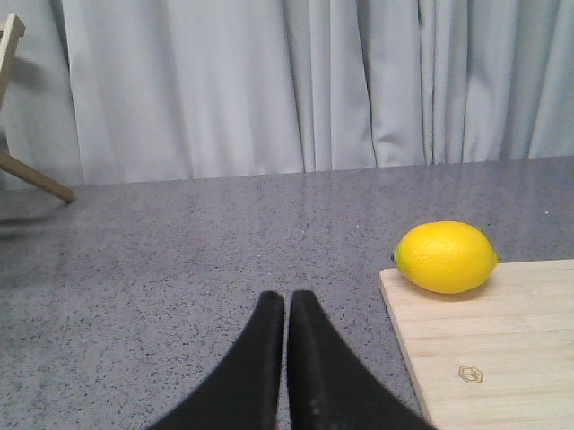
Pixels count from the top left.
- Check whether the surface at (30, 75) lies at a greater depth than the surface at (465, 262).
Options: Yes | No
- Yes
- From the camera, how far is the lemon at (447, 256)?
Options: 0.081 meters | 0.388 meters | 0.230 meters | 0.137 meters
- 0.388 meters
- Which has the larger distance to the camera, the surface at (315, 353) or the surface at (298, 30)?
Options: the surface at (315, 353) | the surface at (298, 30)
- the surface at (298, 30)
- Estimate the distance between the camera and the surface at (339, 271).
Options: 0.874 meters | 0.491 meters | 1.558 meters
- 0.491 meters
